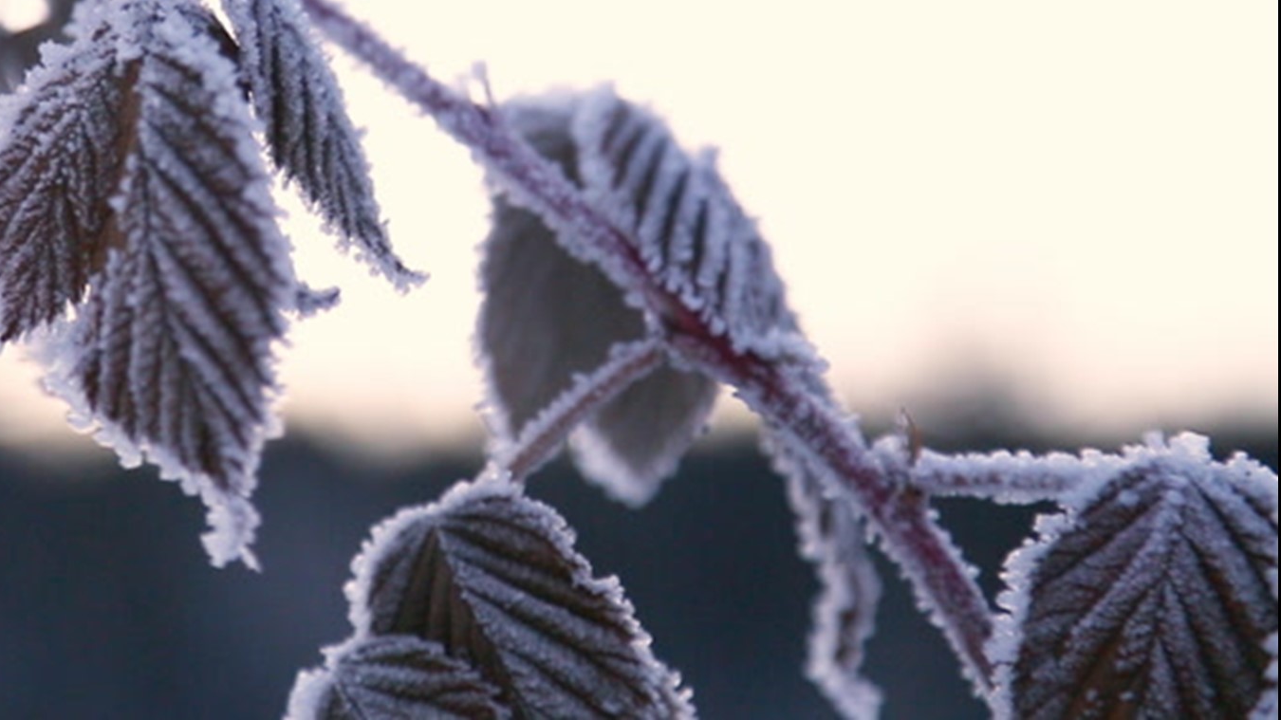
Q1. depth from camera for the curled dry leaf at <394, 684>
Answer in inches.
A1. 11.0 inches

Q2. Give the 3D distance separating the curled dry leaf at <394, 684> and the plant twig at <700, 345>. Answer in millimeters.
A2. 60 millimeters

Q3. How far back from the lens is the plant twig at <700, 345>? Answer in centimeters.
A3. 31.3 centimeters

